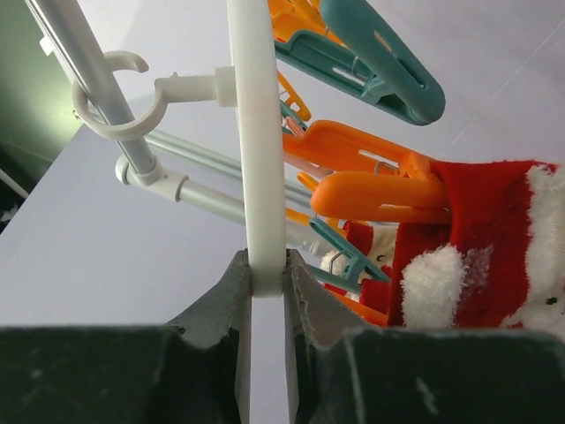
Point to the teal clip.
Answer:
(378, 53)

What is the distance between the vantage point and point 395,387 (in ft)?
0.100

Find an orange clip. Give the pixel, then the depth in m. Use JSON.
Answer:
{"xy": [369, 194], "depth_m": 0.147}

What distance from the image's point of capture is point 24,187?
6.734 feet

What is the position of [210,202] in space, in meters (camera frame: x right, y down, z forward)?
(-0.063, -0.008, 0.330)

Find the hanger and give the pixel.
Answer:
(257, 132)

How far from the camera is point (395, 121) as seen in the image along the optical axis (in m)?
0.545

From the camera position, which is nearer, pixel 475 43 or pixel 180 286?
pixel 475 43

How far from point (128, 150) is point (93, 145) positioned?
58.6 cm

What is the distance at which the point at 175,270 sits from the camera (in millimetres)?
715

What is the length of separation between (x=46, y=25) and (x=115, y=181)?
62.8cm

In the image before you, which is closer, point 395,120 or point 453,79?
point 453,79

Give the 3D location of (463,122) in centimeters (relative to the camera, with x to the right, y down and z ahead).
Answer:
(23.5, -11.6, 49.9)

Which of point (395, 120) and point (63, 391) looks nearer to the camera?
point (63, 391)

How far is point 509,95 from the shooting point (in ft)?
1.444

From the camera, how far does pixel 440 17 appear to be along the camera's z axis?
1.287 feet

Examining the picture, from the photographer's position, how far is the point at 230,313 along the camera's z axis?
0.275ft

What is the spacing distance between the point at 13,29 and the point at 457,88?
1.219 metres

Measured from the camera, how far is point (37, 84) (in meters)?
1.248

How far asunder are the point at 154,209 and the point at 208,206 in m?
0.463
